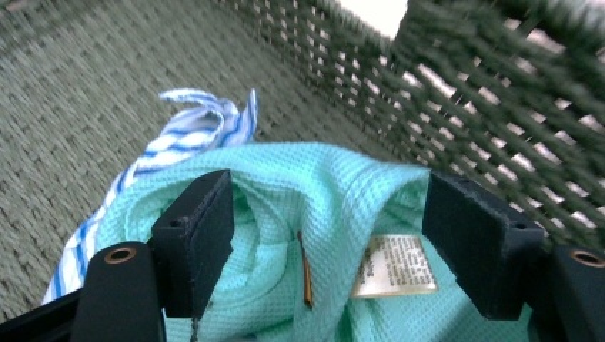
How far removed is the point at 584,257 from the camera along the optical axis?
63 mm

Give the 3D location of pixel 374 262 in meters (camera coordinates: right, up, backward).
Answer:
(0.030, -0.039, -0.130)

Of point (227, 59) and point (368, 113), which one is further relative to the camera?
point (227, 59)

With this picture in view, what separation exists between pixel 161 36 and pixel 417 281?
217mm

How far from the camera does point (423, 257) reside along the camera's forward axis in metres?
0.13

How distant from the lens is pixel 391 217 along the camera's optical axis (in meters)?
0.15

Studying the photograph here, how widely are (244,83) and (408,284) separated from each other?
0.15 m

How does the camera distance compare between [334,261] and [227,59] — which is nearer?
[334,261]

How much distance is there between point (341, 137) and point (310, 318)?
10.3cm

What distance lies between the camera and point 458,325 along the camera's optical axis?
140 mm

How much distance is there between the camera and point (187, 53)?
207mm

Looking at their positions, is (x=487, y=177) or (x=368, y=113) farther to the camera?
(x=368, y=113)

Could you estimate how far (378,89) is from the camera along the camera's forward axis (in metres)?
0.15

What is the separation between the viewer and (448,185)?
89mm

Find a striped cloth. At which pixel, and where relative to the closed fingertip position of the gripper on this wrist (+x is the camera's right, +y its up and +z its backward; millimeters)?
(193, 128), offset (-64, 28, -40)

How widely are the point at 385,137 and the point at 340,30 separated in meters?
0.07

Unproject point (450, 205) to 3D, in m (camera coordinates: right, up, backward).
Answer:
(0.042, -0.010, -0.088)

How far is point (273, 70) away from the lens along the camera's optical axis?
0.662ft
